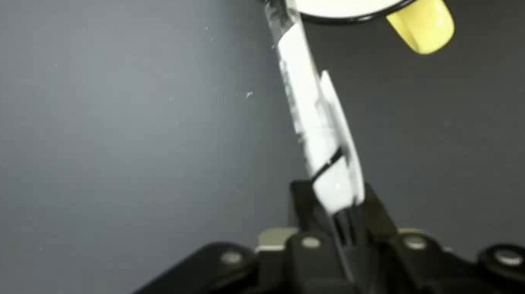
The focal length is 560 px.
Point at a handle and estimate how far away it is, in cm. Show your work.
Location: (422, 21)
Edges: (403, 38), (448, 10)
Span in pixels = sqrt((448 - 403)^2 + (38 - 10)^2) = 53 px
Physical span: about 2.0 cm
Distance = focal length * physical span / span in pixels = 560 * 2.0 / 53 = 21.1 cm
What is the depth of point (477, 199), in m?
0.331
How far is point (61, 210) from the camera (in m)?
0.338
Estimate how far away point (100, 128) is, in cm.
31.6
